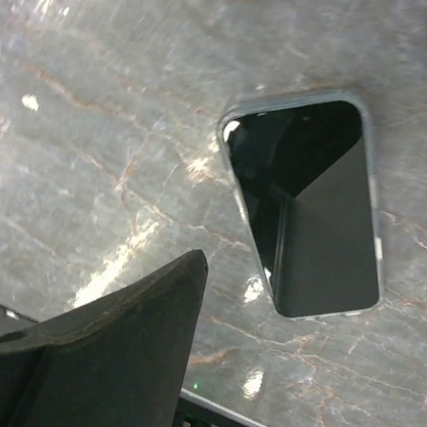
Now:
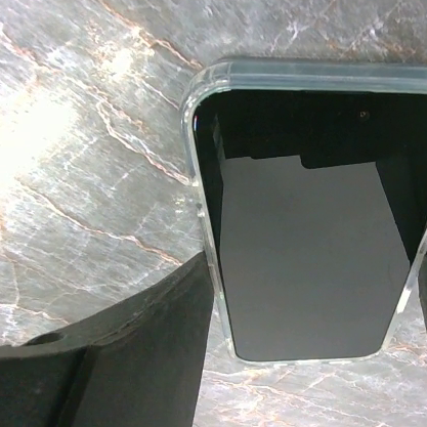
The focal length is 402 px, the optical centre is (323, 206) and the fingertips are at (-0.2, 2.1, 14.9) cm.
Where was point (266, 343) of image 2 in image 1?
[299, 300]
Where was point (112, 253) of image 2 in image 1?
[192, 240]
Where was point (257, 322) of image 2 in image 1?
[286, 282]
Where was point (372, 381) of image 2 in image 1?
[397, 343]
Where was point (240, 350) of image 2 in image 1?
[279, 308]
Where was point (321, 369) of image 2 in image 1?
[351, 331]
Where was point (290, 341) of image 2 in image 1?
[312, 296]
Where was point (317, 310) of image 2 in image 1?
[325, 265]
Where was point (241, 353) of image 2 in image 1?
[280, 311]
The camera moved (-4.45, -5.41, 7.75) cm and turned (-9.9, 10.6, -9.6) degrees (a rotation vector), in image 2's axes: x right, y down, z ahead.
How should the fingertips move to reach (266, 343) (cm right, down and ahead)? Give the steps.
Same point in image 1: (299, 300)
Lens distortion: small
Corrected for the turn = (299, 300) rotated by (9.9, -10.6, 9.6) degrees = (214, 219)
Parallax in y = 219 − 343 = -124 px
Pixels from centre = 219 − 206 = 13 px
Depth = (focal length × move down − pixels from centre × move ahead) ÷ parallax = (402 × (-5.41) − 13 × 7.75) ÷ (-124) = (-2174.82 − 100.75) ÷ (-124) = -2275.57 ÷ (-124) = 18.4 cm
Right of the camera = (x − centre x) × depth ÷ focal length = (266 − 323) × 18.4 ÷ 402 = -2.6 cm
Down from the camera = (y − centre y) × depth ÷ focal length = (343 − 206) × 18.4 ÷ 402 = 6.3 cm
From the fingertips = (right, down, depth) − fingertips = (-2.6, 6.3, 18.4) − (-0.2, 2.1, 14.9) = (-2.4, 4.2, 3.5) cm
If I closed now, would that point be between the fingertips? no
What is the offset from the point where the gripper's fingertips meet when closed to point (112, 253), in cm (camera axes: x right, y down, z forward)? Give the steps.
Same point in image 1: (192, 240)
Lens distortion: small
Corrected for the turn = (192, 240) rotated by (9.9, -10.6, 9.6) degrees = (104, 139)
Parallax in y = 139 − 253 = -114 px
Pixels from centre = 139 − 206 = -67 px
Depth = (focal length × move down − pixels from centre × move ahead) ÷ parallax = (402 × (-5.41) − (-67) × 7.75) ÷ (-114) = (-2174.82 − (-519.25)) ÷ (-114) = -1655.57 ÷ (-114) = 14.5 cm
Right of the camera = (x − centre x) × depth ÷ focal length = (112 − 323) × 14.5 ÷ 402 = -7.6 cm
Down from the camera = (y − centre y) × depth ÷ focal length = (253 − 206) × 14.5 ÷ 402 = 1.7 cm
From the fingertips = (right, down, depth) − fingertips = (-7.6, 1.7, 14.5) − (-0.2, 2.1, 14.9) = (-7.4, -0.4, -0.4) cm
If I closed now, would that point be between the fingertips? no
